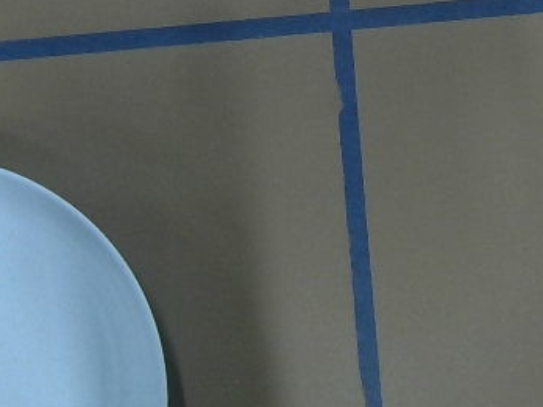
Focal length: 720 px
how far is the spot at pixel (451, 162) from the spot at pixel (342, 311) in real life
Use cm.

About 9.4 centimetres.

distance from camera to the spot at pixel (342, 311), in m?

I'd estimate 0.372 metres.

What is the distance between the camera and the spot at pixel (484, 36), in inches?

Estimated at 13.9 inches.

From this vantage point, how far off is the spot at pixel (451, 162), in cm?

It's 36.0 centimetres away.

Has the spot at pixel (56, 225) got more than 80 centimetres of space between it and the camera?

no

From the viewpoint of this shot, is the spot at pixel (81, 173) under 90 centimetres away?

yes

